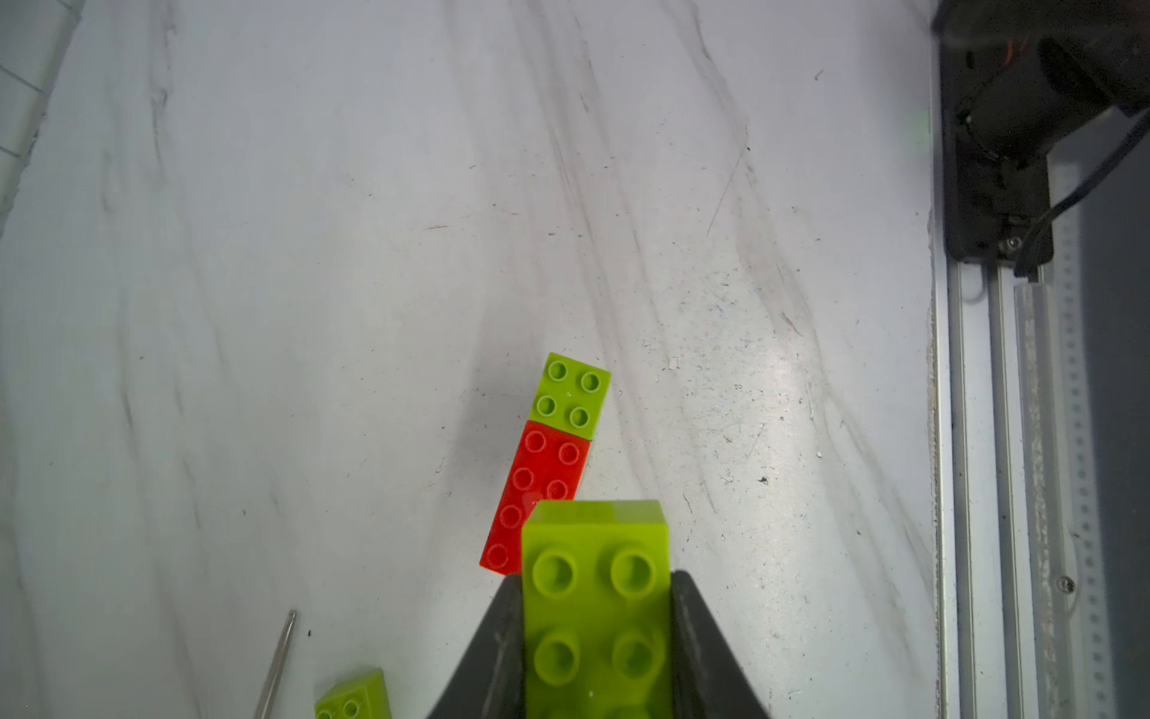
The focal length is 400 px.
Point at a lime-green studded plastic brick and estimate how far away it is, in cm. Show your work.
Position in the image: (572, 385)
Endpoints: (559, 429), (582, 363)
Span in pixels = sqrt((582 - 559)^2 + (429 - 363)^2) = 70 px
Physical span: about 3.2 cm
Distance = focal length * physical span / span in pixels = 400 * 3.2 / 70 = 18.3 cm
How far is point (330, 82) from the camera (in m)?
0.315
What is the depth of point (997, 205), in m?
0.301
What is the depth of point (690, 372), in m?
0.287
